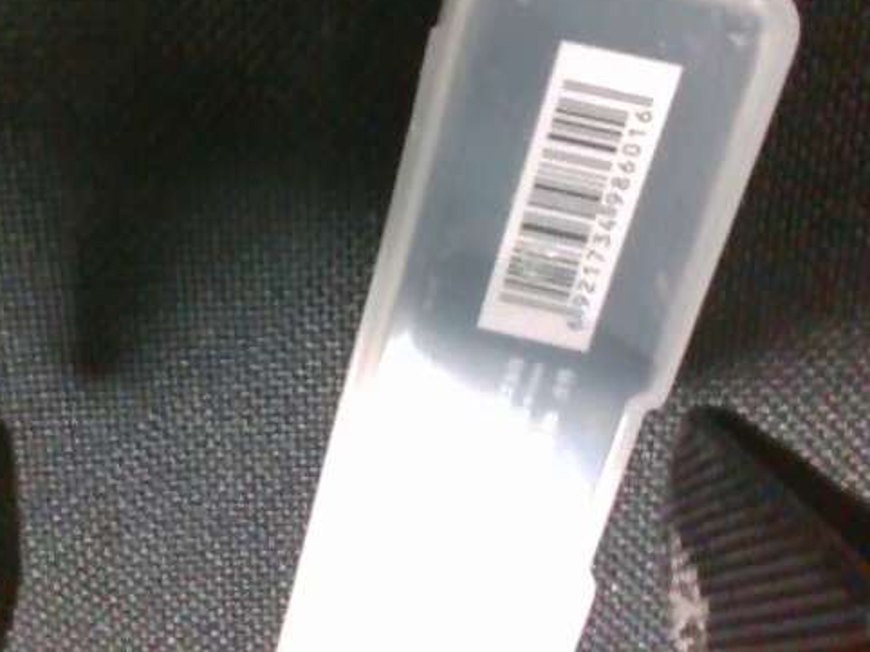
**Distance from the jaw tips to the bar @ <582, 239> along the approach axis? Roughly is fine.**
About 1 centimetre.

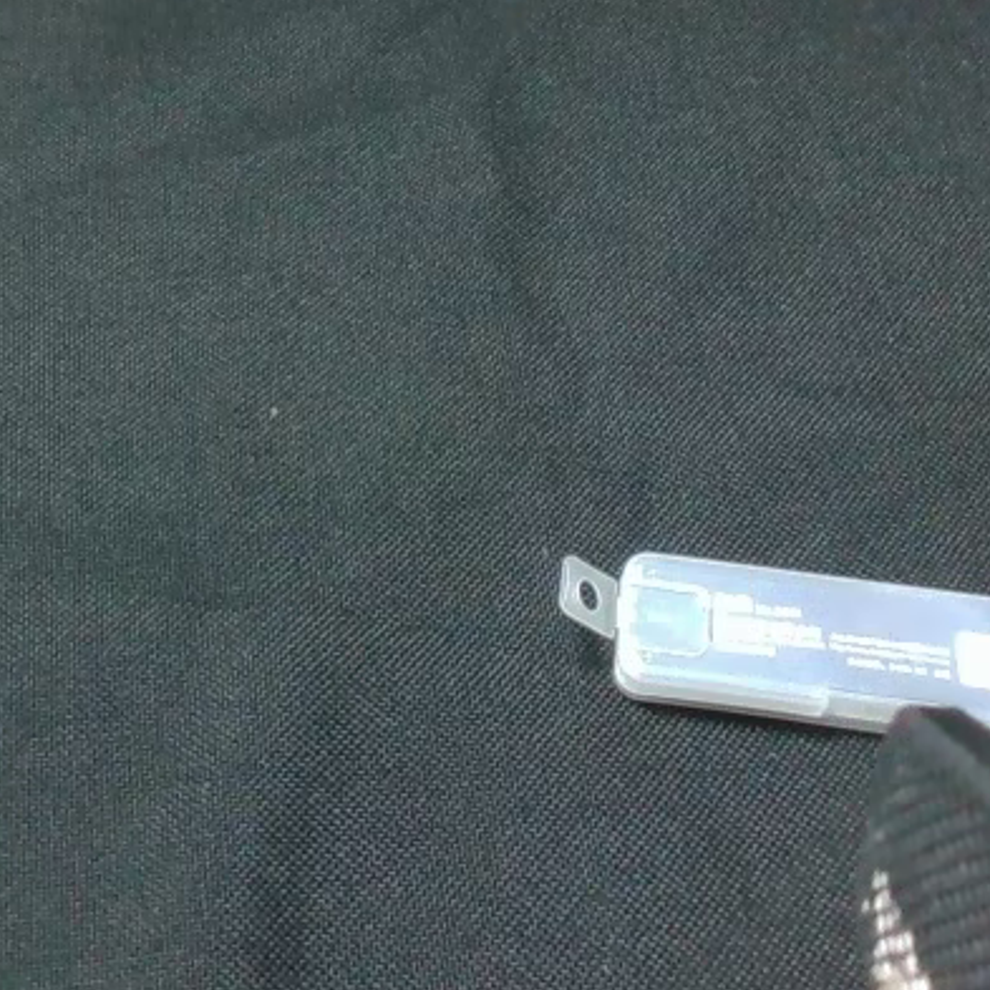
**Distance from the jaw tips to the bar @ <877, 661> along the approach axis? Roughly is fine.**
About 22 centimetres.

